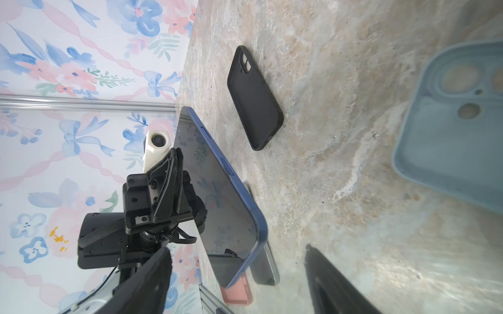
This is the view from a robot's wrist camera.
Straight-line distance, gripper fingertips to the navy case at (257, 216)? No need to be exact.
~2 cm

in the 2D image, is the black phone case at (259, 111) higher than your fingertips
yep

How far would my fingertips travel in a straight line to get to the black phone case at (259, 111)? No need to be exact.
~21 cm

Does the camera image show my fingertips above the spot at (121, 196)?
nope

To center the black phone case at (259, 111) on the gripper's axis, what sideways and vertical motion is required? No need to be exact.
3 cm right, 3 cm up

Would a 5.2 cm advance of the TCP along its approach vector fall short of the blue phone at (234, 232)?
nope

